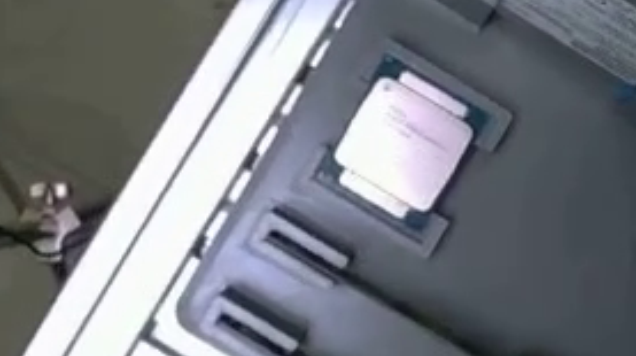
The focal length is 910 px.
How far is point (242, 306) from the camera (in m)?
0.330
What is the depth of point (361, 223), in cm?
34.6
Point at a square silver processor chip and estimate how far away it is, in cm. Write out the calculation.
Pixel: (407, 138)
Edges: (372, 200), (435, 91)
Size in pixels = √((435 - 372)² + (200 - 91)²) = 126 px
Real size ≈ 4.7 cm
Depth = focal length × real size / size in pixels = 910 × 4.7 / 126 = 33.9 cm
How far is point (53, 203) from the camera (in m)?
0.841
